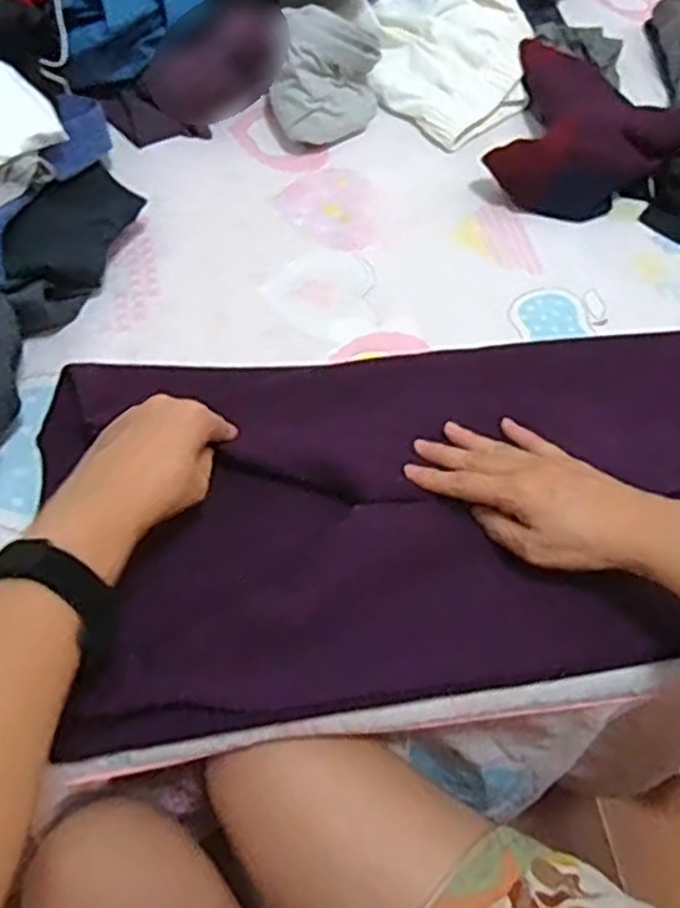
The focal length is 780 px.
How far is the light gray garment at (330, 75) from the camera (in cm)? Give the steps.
Opposite edges: (318, 5), (318, 146)
Actual span ≈ 13.2 cm
Span in pixels = 146 - 5 = 141 px
Depth = focal length * actual span / span in pixels = 780 * 13.2 / 141 = 73.0 cm
